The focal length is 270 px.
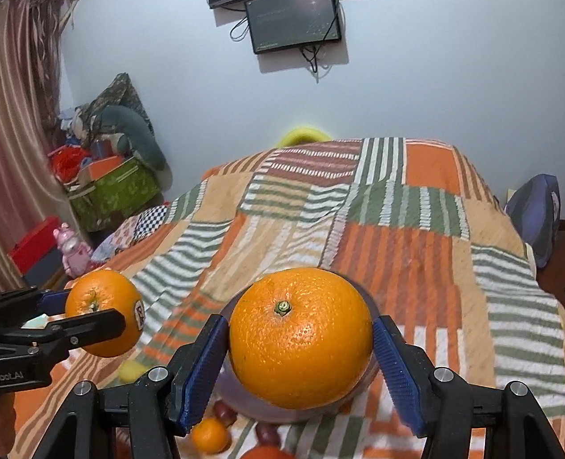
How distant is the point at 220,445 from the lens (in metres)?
0.173

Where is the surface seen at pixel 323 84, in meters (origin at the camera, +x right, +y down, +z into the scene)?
(0.176, -0.659, 1.112)

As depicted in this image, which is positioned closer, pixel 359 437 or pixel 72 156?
pixel 359 437

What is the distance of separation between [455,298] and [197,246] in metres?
0.426

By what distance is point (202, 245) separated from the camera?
0.496 m

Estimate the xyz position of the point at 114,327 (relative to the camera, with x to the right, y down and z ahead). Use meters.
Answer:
(-0.102, 0.056, 0.135)

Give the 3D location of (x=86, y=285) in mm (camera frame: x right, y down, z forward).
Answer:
(-134, 35, 149)

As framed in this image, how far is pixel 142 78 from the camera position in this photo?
1.276 m

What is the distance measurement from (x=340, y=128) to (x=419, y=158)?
2.492 ft

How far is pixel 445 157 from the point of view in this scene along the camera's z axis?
1.678 ft

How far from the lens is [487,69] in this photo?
81.0 centimetres

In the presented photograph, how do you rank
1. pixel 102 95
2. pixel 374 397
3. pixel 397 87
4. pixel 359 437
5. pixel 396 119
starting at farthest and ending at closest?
1. pixel 102 95
2. pixel 396 119
3. pixel 397 87
4. pixel 374 397
5. pixel 359 437

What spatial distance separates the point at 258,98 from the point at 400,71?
26.44 inches

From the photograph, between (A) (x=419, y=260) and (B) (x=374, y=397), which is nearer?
(B) (x=374, y=397)

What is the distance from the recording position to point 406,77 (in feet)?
3.223

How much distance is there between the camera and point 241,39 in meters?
1.069

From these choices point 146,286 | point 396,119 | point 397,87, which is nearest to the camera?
point 146,286

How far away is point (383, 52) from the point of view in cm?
94.9

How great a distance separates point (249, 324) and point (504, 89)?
1.428 metres

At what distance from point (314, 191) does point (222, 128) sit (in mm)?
1035

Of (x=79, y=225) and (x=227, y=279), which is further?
(x=79, y=225)

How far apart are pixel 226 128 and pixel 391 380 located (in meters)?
1.440

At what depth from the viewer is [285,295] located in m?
0.108
